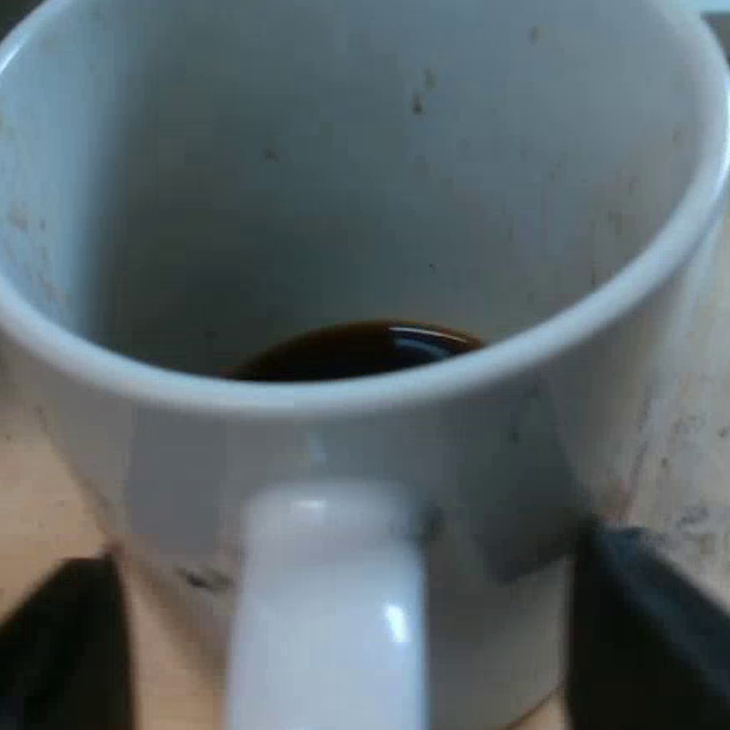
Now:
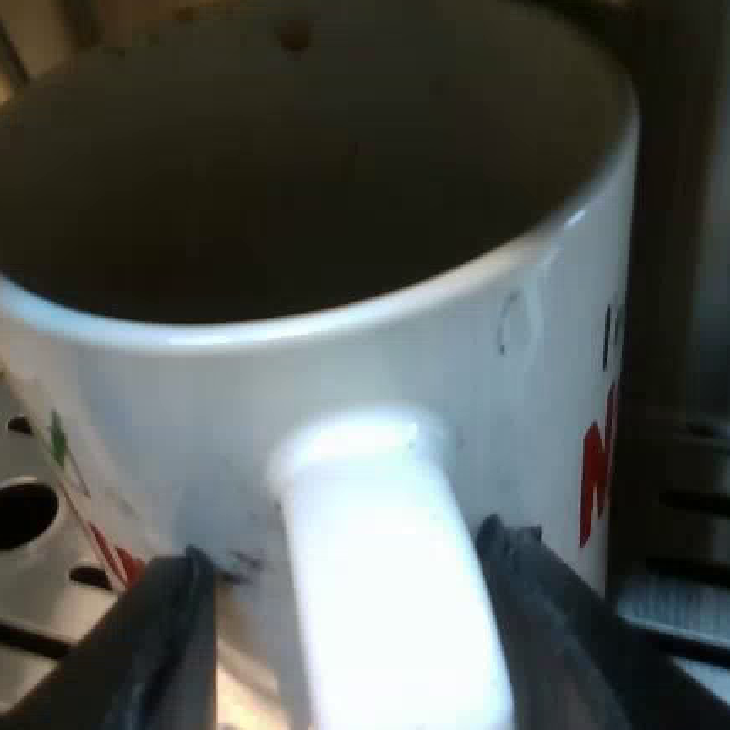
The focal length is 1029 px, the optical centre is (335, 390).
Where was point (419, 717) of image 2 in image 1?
out of view
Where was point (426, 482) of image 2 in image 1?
moved
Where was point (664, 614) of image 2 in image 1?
out of view
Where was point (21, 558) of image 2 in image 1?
out of view
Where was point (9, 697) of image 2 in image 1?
out of view
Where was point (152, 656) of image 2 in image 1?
on the gripper
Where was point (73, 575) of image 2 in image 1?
out of view
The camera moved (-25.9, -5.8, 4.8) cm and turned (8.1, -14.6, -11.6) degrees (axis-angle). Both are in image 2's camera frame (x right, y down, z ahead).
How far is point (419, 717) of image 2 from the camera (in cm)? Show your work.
In image 1: out of view, so can't triangulate
Depth by eye ≈ 9.1 cm
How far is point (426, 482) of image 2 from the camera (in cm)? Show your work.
In image 1: it moved, so can't triangulate
Depth by eye ≈ 10.8 cm
